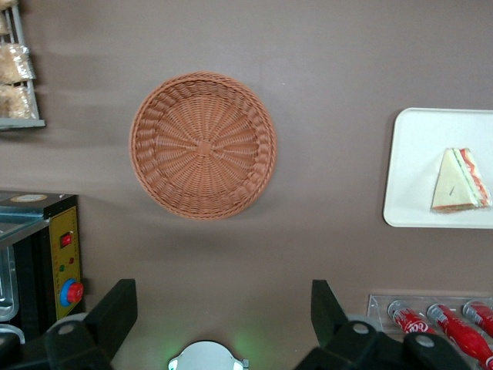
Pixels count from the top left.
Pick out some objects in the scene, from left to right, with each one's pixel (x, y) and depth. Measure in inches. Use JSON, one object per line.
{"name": "plastic-wrapped bread", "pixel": [17, 101], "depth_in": 23.1}
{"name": "black yellow toaster oven", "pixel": [41, 284], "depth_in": 22.3}
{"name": "round wicker basket", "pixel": [202, 145], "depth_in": 24.9}
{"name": "clear plastic tray", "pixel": [378, 305], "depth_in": 28.9}
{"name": "red soda bottle", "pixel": [399, 311], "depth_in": 28.4}
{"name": "white rectangular tray", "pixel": [421, 136], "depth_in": 25.6}
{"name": "red soda bottle", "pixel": [468, 340], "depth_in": 25.0}

